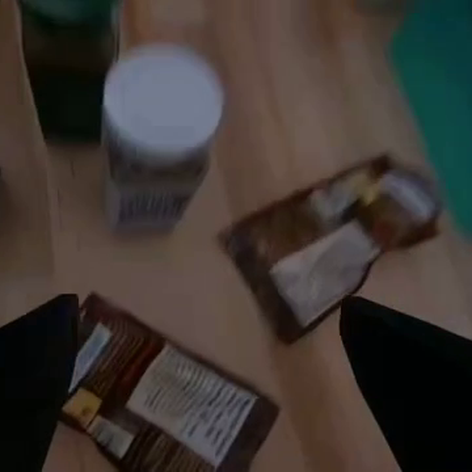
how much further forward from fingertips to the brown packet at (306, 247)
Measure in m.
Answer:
0.149
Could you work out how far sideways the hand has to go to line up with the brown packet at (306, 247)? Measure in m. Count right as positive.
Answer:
0.070
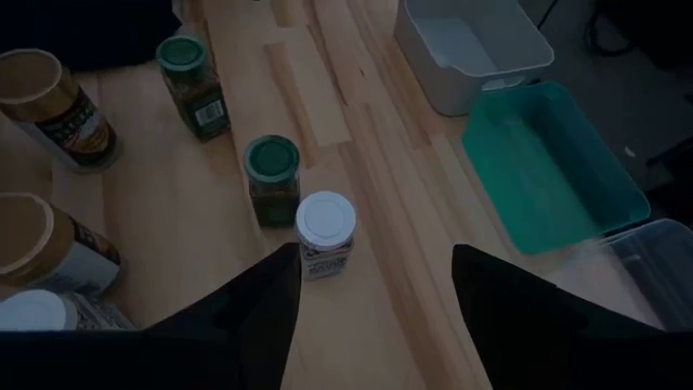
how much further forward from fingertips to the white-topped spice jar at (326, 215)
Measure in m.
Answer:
0.148
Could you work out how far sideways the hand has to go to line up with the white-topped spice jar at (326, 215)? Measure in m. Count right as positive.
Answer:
-0.027
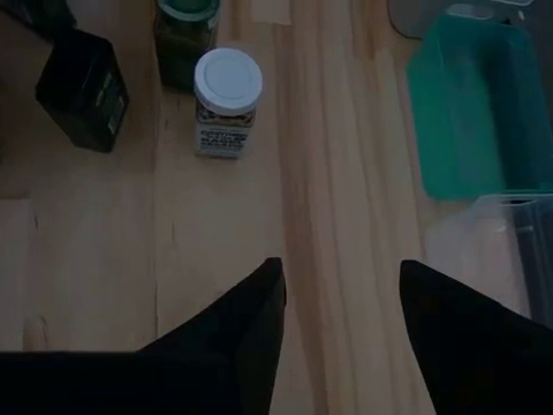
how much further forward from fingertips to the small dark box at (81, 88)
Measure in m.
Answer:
0.158
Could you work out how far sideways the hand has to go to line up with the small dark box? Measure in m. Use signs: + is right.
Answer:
-0.161
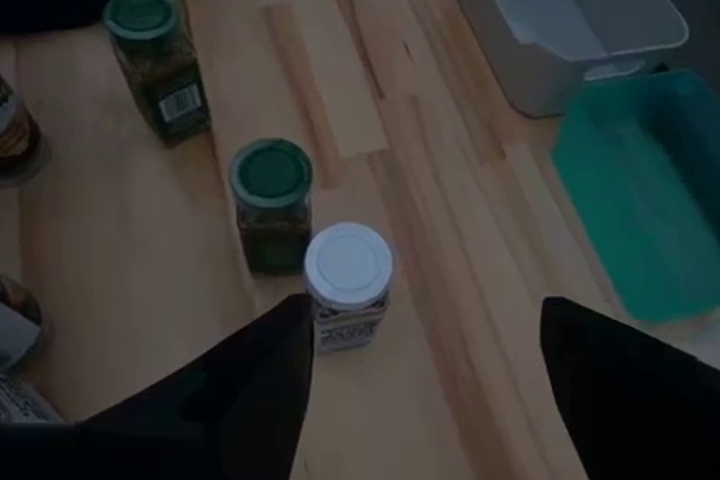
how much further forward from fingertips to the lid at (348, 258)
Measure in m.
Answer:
0.147
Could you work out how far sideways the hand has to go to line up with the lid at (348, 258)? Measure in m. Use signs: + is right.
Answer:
-0.030
